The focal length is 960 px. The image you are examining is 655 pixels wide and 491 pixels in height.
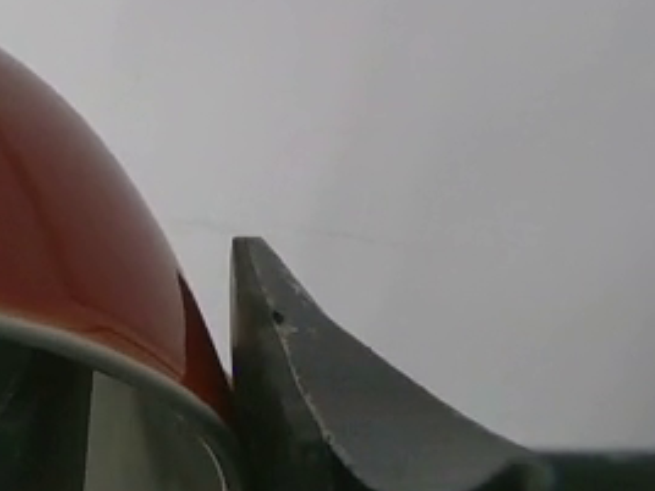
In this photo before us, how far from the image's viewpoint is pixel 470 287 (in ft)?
2.350

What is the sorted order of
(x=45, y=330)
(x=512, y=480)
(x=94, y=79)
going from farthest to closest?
(x=94, y=79) > (x=45, y=330) > (x=512, y=480)

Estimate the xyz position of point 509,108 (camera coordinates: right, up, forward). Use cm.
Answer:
(12.1, 9.3, 66.0)

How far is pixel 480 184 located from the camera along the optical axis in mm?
685

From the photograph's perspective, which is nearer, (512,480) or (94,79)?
(512,480)

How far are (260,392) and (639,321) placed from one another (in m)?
0.637

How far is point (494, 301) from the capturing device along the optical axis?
2.352ft

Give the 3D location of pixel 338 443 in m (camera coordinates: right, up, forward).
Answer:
(0.001, -0.015, 0.075)

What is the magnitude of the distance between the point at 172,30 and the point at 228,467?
0.595 metres

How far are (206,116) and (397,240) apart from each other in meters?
0.166

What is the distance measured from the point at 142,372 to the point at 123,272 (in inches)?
0.56

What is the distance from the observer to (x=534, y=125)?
26.06 inches

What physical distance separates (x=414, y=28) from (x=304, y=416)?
1.941 feet

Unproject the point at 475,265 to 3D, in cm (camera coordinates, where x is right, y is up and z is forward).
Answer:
(10.3, -1.2, 70.9)

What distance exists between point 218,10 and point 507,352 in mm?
323

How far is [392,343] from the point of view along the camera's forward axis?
2.446ft

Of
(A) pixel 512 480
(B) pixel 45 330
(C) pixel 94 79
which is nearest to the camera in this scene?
(A) pixel 512 480

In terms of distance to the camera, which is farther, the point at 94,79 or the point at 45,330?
the point at 94,79

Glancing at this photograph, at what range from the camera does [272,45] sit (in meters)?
0.671

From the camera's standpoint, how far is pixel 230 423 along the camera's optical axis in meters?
0.122

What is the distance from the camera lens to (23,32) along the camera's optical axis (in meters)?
0.701

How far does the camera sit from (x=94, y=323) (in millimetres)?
106
